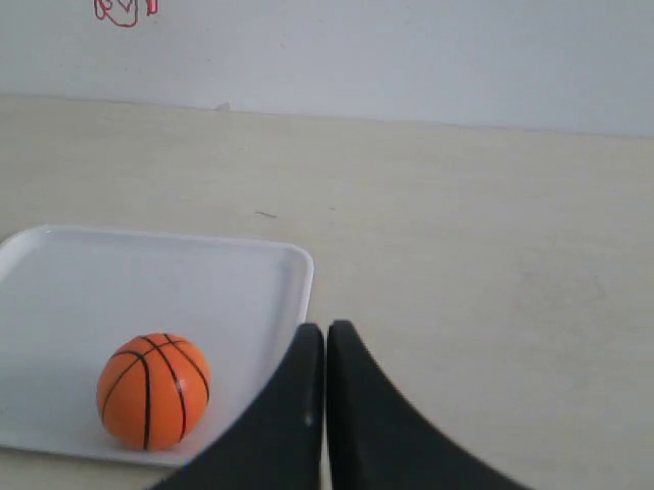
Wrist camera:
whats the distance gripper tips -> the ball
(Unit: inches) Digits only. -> 6.7
